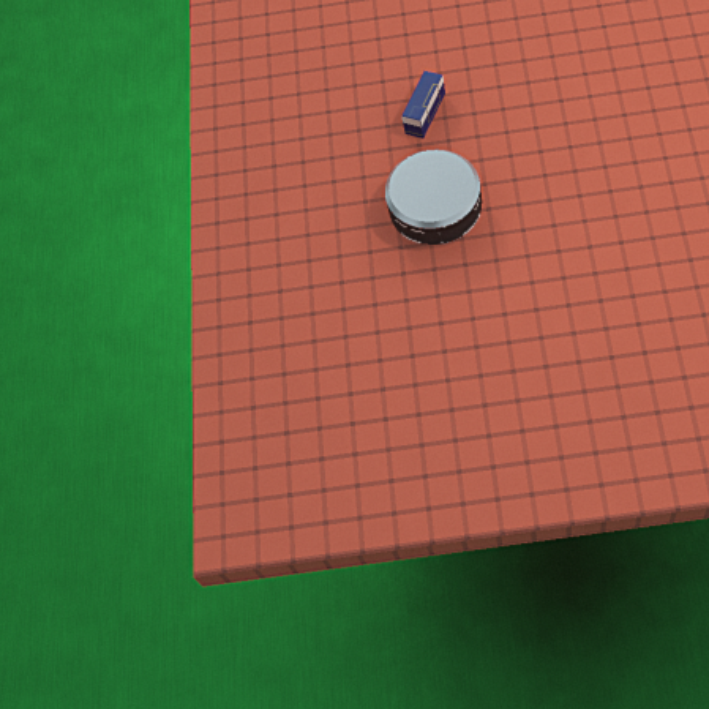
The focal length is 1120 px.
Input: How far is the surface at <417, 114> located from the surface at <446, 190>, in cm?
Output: 9.7 centimetres
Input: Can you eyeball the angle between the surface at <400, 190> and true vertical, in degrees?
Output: 90 deg
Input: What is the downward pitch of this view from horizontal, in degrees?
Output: 61 deg
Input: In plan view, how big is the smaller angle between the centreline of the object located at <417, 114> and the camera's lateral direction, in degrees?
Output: 66 deg
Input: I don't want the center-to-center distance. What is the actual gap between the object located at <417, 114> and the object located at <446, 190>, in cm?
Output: 3.8 centimetres
